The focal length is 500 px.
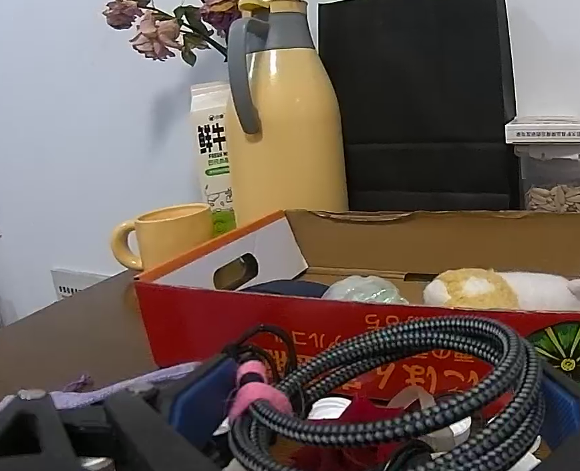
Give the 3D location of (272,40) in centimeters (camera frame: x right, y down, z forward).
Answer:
(-2.5, -22.1, 53.6)

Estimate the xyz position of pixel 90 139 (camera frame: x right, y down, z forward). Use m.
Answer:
(-0.484, -0.225, 1.110)

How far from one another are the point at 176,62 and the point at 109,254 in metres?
0.502

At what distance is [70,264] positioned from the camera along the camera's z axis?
1280 millimetres

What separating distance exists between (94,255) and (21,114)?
1.594ft

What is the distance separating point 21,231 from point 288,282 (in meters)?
1.286

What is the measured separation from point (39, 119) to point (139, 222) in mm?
887

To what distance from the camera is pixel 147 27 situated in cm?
63.1

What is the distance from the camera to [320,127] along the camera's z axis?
547 mm

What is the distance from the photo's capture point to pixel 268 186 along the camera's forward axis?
552mm

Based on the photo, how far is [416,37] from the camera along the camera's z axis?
569 millimetres

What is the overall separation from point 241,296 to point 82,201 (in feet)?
3.344

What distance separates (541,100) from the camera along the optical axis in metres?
0.601

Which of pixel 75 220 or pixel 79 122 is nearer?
pixel 79 122

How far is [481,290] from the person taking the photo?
0.291m

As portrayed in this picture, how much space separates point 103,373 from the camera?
1.205 ft

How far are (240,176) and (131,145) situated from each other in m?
0.563

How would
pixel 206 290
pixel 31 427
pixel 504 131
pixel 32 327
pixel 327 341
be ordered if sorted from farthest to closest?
pixel 504 131 → pixel 32 327 → pixel 206 290 → pixel 327 341 → pixel 31 427

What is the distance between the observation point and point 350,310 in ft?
0.869

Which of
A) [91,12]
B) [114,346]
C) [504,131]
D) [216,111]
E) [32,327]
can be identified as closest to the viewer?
[114,346]

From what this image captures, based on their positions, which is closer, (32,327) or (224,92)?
(32,327)

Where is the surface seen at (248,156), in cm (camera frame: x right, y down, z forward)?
(-4.8, -8.8, 55.3)
